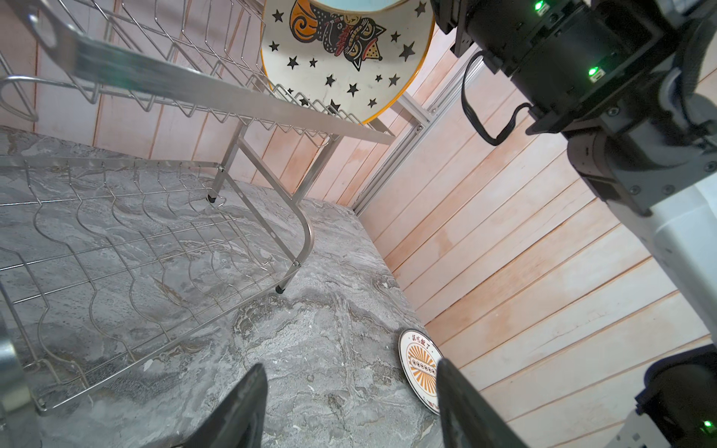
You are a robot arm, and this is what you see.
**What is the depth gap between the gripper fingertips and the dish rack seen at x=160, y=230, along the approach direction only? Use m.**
0.293 metres more.

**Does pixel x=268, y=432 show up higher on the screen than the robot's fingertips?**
No.

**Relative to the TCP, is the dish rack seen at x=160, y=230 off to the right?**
No.

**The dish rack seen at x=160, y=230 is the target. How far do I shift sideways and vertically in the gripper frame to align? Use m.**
It's 0.305 metres left and 0.094 metres down.

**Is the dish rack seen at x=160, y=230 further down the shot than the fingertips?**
No.

